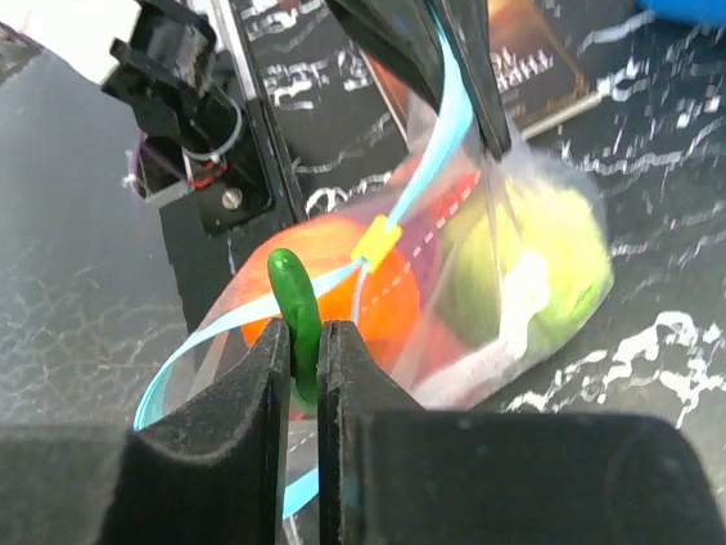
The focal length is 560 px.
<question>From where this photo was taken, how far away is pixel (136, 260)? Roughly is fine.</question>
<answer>~0.52 meters</answer>
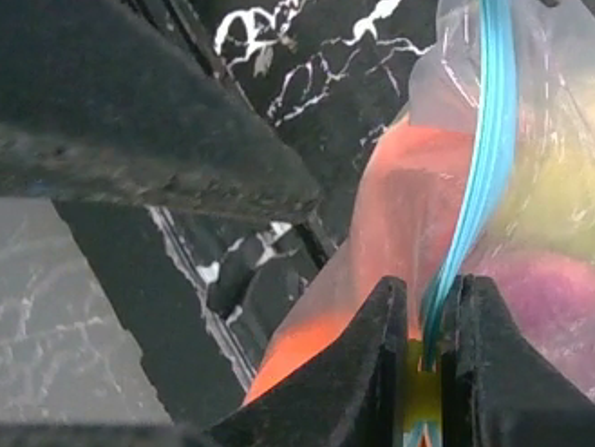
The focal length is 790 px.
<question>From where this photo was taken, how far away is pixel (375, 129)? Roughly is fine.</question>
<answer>~0.40 meters</answer>
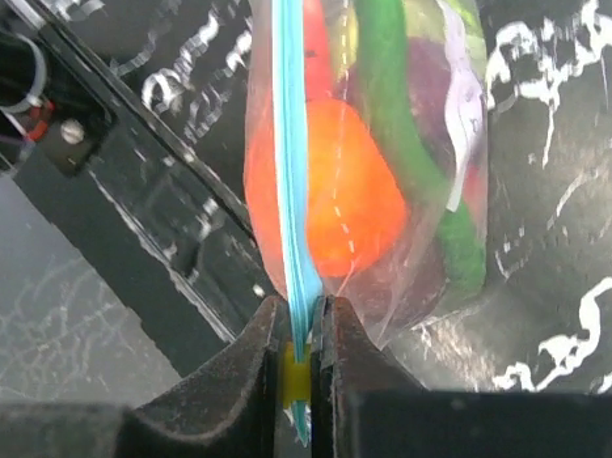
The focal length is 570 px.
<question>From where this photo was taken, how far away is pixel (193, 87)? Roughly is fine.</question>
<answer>~0.45 meters</answer>
